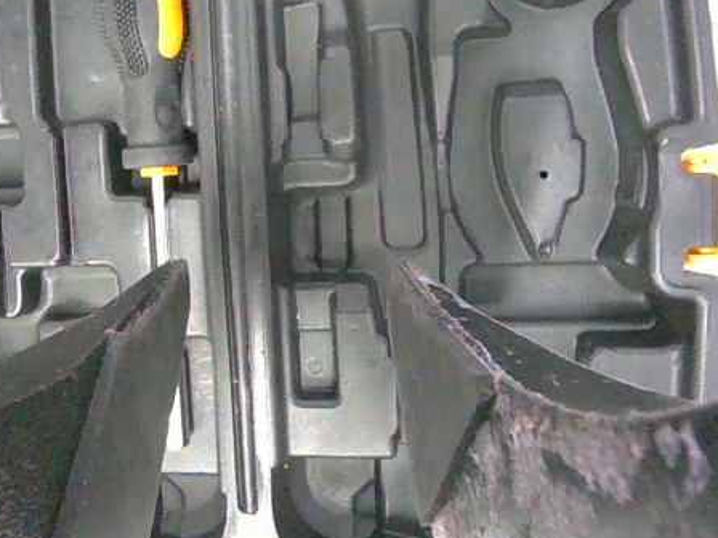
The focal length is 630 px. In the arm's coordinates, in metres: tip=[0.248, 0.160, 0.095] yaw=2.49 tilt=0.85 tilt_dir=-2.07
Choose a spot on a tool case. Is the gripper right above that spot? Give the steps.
Tool case: pixel (460, 47)
Going straight down, the gripper lands at: (327, 240)
Gap right in the image ≈ 0.046 m
Gap up in the image ≈ 0.068 m
Image right, in the arm's axes = (cos(yaw), sin(yaw)) = (cos(2.49), sin(2.49)) = (-0.795, 0.606)
Image up, in the arm's axes = (-sin(yaw), cos(yaw)) = (-0.606, -0.795)
Move = gap right × image right + gap up × image up = 0.046 × (-0.795, 0.606) + 0.068 × (-0.606, -0.795) = (-0.078, -0.026) m
Goal = tip + move = (0.248, 0.160) + (-0.078, -0.026) = (0.170, 0.134) m
Distance to move = √((-0.078)² + (-0.026)²) = 0.082 m
Lined up (within 0.02 m)? 0.082 ≥ 0.02, so no
